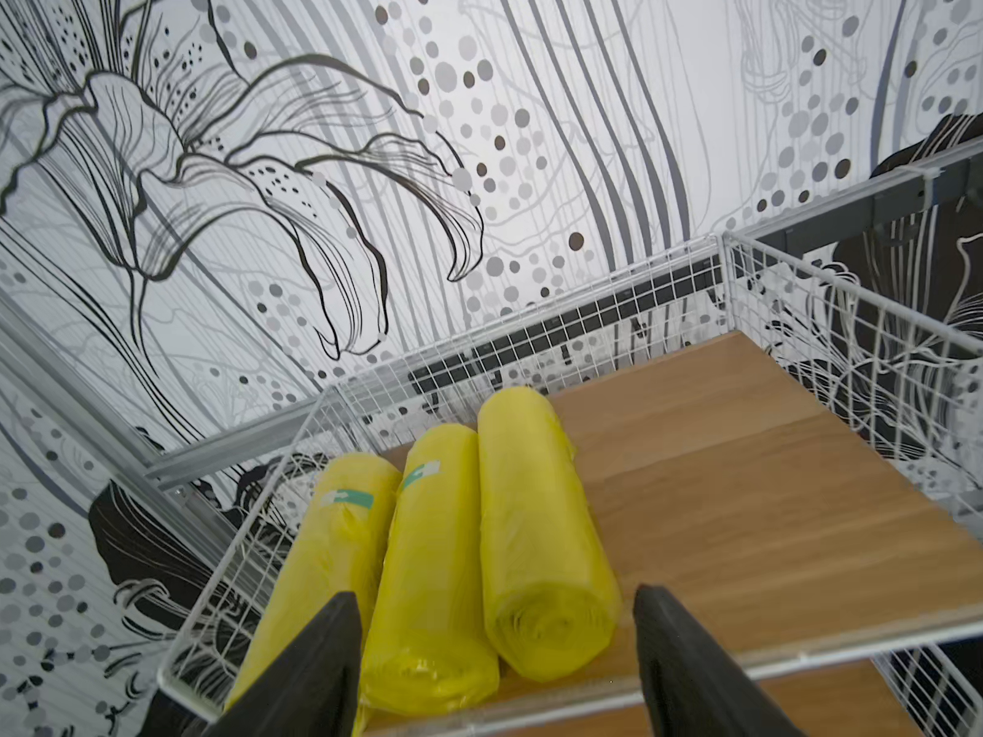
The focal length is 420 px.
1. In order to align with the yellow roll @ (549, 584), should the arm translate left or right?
Right
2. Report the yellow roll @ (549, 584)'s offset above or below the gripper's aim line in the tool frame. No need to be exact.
Down 0.04m
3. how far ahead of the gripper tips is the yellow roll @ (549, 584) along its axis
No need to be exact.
Approx. 0.04m
